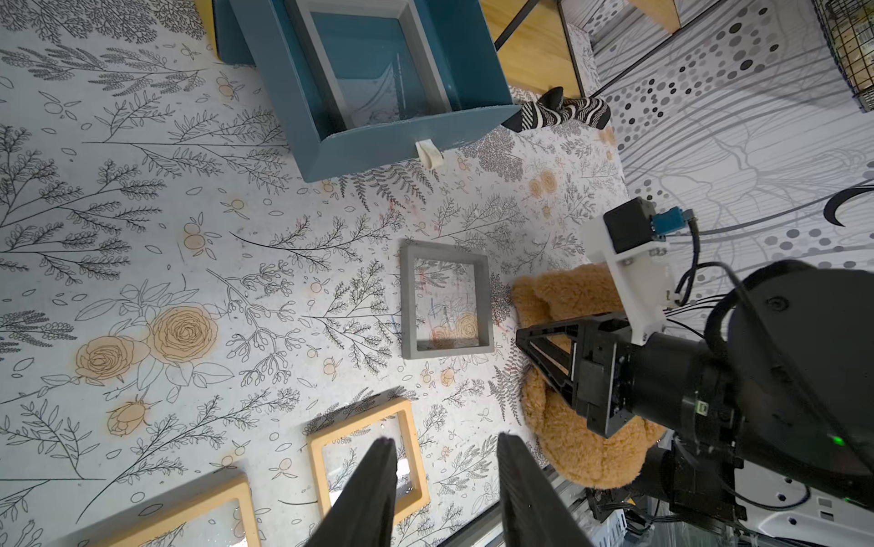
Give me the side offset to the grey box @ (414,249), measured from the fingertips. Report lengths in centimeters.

3.1 cm to the left

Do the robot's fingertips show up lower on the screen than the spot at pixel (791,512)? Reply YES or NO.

NO

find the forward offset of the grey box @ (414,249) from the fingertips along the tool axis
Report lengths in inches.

9.8 in

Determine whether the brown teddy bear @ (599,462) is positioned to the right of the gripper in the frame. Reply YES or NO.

YES

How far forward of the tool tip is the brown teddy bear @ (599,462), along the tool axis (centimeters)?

14.9 cm

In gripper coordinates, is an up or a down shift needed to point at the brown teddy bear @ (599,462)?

down

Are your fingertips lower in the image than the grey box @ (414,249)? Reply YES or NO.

YES

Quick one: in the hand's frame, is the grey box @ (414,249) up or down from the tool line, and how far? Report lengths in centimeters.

4.1 cm down

